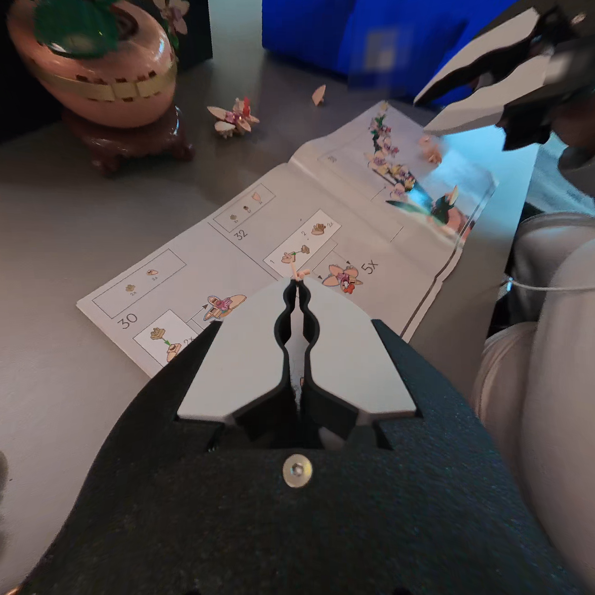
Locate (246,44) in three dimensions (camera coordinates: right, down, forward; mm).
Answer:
(-62, -308, 304)

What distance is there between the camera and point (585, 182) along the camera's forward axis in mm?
242

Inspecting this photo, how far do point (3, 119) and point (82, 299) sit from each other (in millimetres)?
147

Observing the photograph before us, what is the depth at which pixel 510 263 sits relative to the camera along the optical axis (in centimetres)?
26.7

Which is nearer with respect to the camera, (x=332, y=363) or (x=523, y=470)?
(x=332, y=363)

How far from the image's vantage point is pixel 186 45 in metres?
0.240

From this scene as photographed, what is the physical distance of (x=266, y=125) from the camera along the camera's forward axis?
9.89 inches

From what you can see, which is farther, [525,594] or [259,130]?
[259,130]

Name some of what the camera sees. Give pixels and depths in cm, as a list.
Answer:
- table (319, 95): 27.9 cm
- pink lego pot (96, 74): 13.5 cm
- open instruction booklet (289, 225): 20.5 cm

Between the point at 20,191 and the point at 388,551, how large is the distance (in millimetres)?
264

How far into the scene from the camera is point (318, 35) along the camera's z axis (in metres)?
0.275

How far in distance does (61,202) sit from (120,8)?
125mm

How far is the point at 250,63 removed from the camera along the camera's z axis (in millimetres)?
289

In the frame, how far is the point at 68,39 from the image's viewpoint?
112 mm

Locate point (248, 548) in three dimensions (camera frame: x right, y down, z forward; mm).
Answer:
(-8, 41, 40)

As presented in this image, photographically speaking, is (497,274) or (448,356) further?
(497,274)

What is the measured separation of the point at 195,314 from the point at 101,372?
0.057 m

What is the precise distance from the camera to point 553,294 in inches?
7.31
